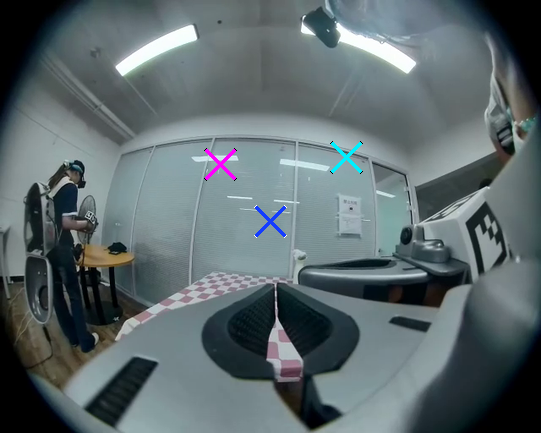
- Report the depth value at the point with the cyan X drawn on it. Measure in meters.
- about 1.49 m
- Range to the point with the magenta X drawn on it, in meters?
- about 1.42 m
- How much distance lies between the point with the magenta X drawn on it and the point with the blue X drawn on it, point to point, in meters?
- about 0.93 m
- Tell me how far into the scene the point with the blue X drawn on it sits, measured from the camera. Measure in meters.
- about 1.33 m
